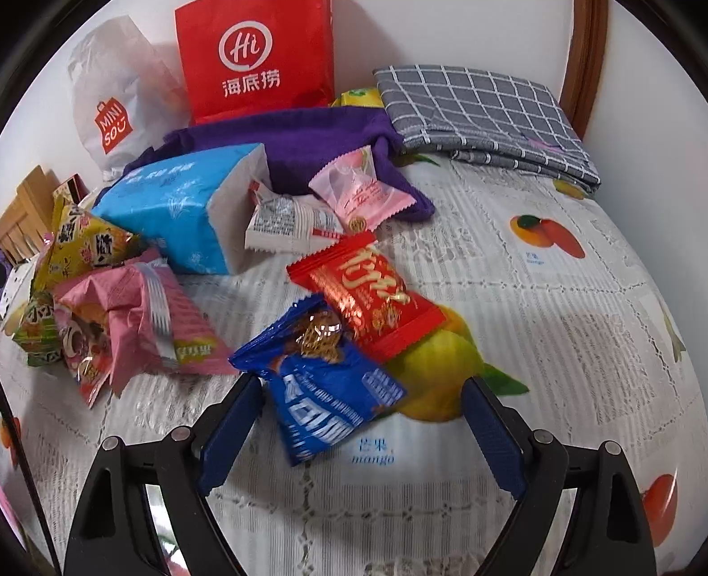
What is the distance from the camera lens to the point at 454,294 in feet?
0.501

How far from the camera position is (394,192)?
173 millimetres

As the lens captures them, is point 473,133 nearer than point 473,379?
No

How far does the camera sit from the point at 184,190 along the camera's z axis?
5.26 inches

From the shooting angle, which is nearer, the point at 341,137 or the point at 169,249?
the point at 169,249

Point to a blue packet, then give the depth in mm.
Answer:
(324,384), 96 mm

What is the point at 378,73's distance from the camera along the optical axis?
344mm

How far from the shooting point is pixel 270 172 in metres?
0.202

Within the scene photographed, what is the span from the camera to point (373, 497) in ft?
0.278

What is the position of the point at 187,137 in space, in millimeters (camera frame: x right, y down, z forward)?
(-273, -248, 342)

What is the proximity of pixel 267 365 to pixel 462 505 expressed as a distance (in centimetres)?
10.0

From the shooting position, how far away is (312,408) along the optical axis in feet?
0.305

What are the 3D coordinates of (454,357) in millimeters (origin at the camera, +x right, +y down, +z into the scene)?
(49, 34, 127)

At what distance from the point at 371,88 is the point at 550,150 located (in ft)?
0.943

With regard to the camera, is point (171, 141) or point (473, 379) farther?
point (171, 141)

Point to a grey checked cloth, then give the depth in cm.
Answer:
[481,111], 31.9 cm

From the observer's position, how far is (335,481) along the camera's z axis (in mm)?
89

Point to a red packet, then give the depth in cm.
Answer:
(369, 294), 12.7 cm

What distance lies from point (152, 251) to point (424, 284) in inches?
6.98

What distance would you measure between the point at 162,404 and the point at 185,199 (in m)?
0.111
